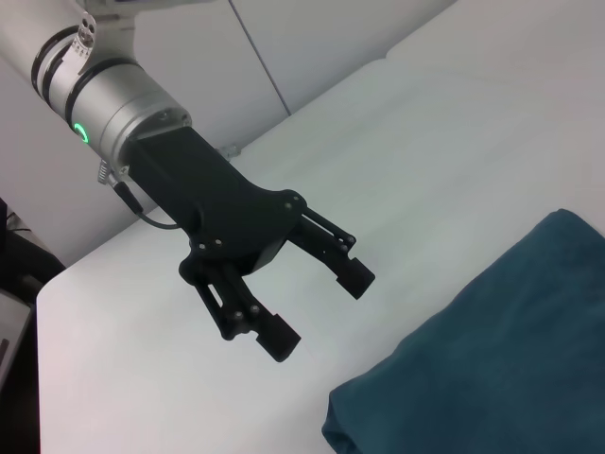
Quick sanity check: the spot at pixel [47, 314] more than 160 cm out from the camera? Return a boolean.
False
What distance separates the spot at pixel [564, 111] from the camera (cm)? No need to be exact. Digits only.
54
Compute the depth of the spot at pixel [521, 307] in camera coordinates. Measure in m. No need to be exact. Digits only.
0.39
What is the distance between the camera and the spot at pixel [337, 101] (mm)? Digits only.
807
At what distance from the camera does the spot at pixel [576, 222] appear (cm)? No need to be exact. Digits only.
42
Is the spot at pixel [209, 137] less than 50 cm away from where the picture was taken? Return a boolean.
False
